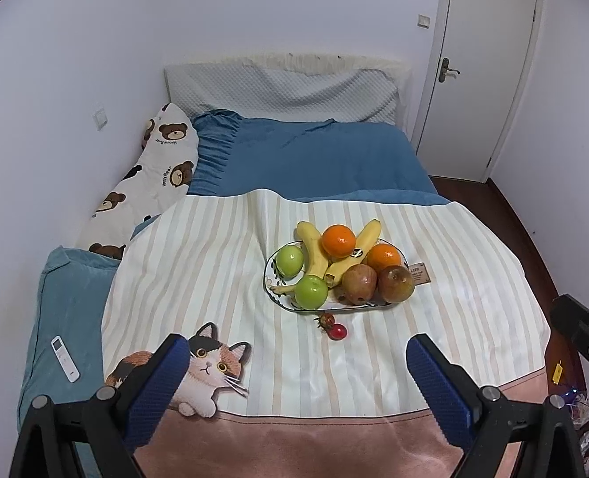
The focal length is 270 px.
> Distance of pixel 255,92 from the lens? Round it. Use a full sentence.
The z-distance from the camera to pixel 255,92 is 58 inches.
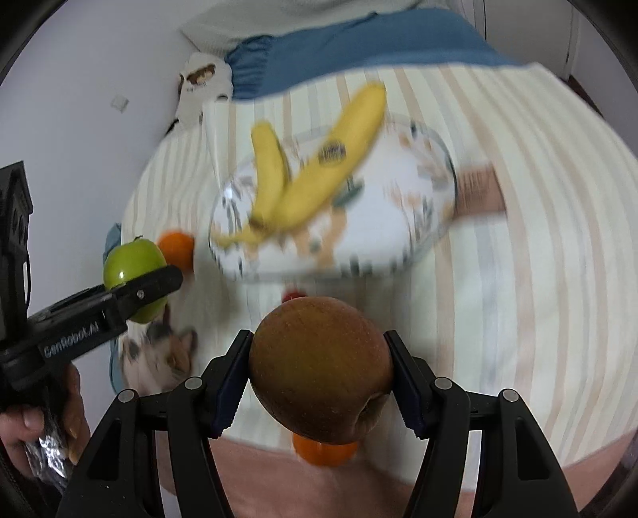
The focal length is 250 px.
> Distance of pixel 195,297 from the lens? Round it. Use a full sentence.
The z-distance from the camera to pixel 195,297 is 11 inches.
